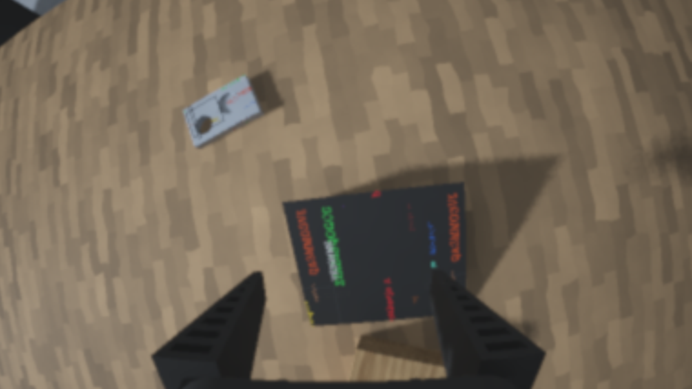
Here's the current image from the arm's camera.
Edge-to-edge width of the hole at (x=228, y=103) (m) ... 0.019 m
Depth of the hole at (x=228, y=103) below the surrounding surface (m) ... 0.003 m
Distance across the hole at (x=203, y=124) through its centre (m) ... 0.017 m
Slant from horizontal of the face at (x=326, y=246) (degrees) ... 26 deg
